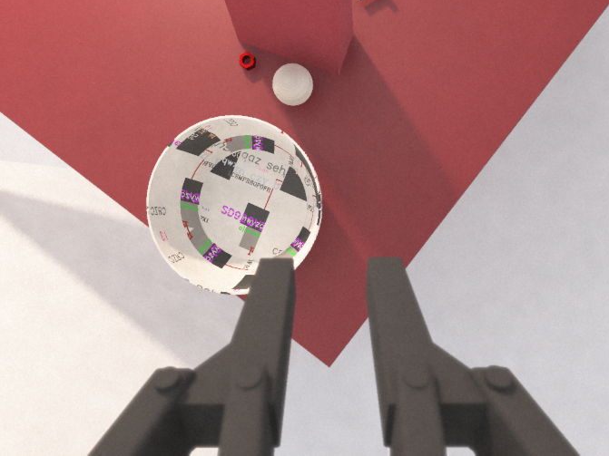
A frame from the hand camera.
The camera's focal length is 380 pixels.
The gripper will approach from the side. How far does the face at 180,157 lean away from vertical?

10°

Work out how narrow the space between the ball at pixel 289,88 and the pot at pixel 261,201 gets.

4 centimeters

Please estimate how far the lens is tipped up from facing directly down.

10°

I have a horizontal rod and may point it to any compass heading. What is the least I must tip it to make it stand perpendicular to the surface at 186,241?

21°

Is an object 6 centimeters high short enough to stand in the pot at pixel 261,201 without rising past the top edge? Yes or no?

yes

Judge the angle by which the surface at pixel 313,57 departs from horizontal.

75°

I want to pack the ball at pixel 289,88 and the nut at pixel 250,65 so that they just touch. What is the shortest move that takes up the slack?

4 centimeters

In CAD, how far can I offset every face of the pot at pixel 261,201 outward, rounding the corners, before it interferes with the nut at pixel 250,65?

9 centimeters

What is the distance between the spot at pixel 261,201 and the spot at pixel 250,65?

18 centimeters

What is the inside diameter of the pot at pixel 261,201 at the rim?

20 centimeters

